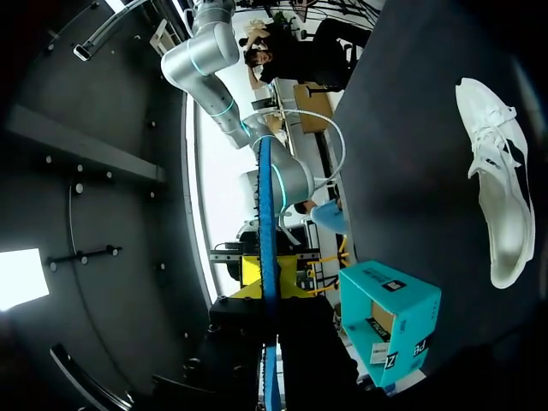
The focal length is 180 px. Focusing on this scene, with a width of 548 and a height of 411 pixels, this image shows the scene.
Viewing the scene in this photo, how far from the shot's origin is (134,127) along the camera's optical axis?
2251 millimetres

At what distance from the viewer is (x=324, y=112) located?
8.120ft

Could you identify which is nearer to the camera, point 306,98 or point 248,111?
point 306,98

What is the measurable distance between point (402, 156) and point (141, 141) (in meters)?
3.621

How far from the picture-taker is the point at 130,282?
1849mm

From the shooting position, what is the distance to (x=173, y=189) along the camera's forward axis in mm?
2963

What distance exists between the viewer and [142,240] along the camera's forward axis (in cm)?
237.8

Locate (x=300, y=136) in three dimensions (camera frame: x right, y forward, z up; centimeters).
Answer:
(52.9, 322.8, 139.6)

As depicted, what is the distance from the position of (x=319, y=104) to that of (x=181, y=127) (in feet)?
8.578

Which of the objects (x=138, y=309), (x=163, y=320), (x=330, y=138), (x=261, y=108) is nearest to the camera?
(x=330, y=138)

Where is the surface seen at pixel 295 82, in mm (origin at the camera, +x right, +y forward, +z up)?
(459, 2889, 2489)

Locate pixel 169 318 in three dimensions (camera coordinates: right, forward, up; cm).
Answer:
(-187.2, 244.7, -198.0)

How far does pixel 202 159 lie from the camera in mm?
3290

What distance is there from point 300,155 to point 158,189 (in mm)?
2773

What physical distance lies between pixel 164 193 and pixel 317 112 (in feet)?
9.857

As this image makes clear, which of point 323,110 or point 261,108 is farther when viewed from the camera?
point 261,108

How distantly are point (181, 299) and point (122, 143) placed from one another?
9.887 ft

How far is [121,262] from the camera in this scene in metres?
1.771

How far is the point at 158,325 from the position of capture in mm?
2110

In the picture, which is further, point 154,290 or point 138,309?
point 154,290

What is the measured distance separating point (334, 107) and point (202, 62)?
2680 mm

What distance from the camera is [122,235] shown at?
6.268ft

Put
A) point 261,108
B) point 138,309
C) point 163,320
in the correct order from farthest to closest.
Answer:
point 261,108, point 163,320, point 138,309
